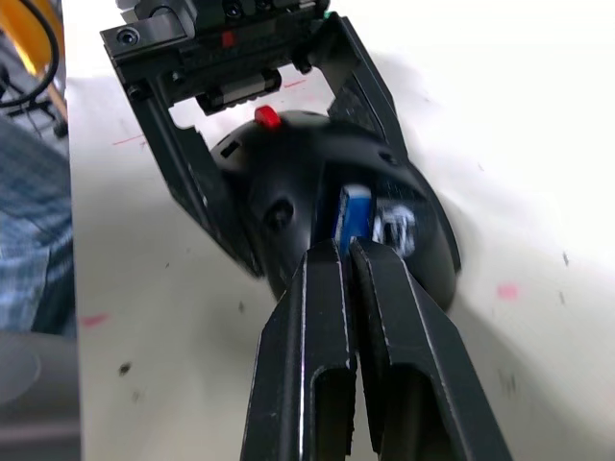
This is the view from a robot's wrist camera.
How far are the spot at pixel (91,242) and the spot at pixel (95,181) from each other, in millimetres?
Roughly 40 millimetres in a straight line.
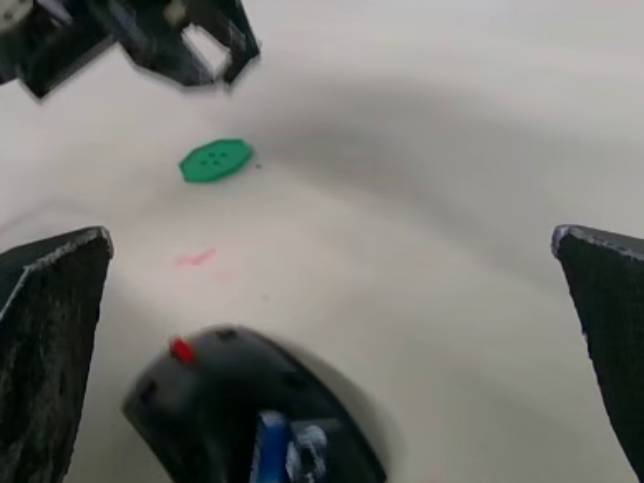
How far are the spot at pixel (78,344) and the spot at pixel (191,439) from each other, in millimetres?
Roughly 132 millimetres in a straight line.
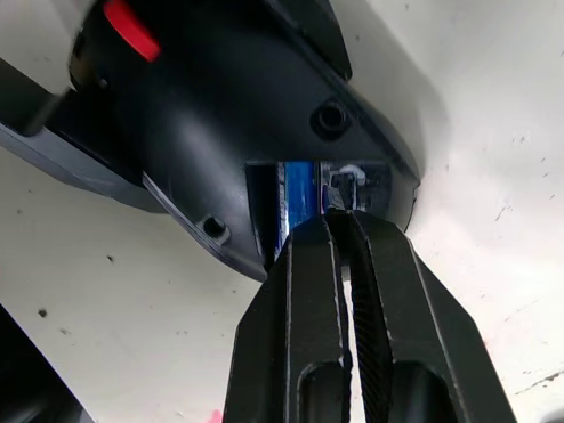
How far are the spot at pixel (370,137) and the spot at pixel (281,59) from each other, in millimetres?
Roughly 28 millimetres in a straight line.
